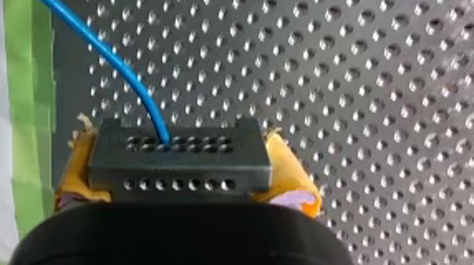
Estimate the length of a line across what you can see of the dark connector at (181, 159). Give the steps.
Physical size ~ 4.1 cm
Edges: (90, 159), (267, 159)
Size in the image = 267 - 90 = 177 px
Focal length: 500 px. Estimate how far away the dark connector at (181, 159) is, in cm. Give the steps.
Depth = focal length * physical size / size in the image = 500 * 4.1 / 177 = 11.6 cm
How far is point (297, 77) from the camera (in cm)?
34.7
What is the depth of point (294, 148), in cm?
37.7
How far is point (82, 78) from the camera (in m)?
0.400
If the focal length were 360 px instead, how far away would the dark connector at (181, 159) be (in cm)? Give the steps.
Depth = focal length * physical size / size in the image = 360 * 4.1 / 177 = 8.3 cm
